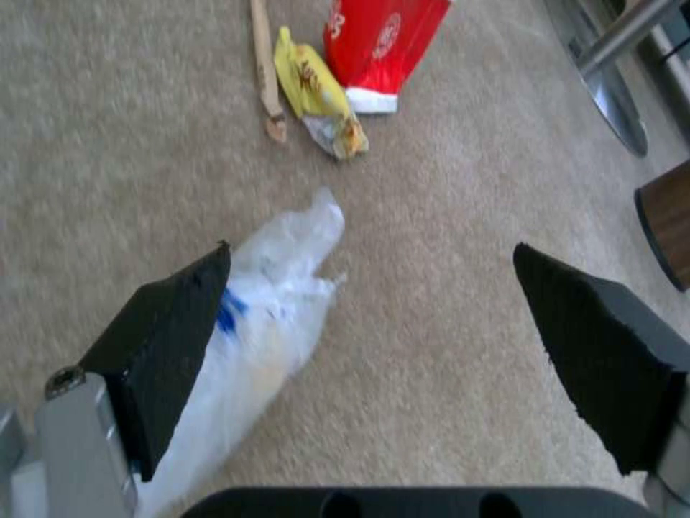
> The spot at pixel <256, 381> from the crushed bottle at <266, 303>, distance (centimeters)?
3.3
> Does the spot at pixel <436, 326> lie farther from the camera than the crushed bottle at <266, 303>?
yes
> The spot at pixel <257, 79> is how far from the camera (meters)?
0.330
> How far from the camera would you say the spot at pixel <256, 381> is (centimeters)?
19.7
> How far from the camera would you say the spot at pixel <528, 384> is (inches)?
16.2
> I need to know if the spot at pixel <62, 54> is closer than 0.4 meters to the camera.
yes
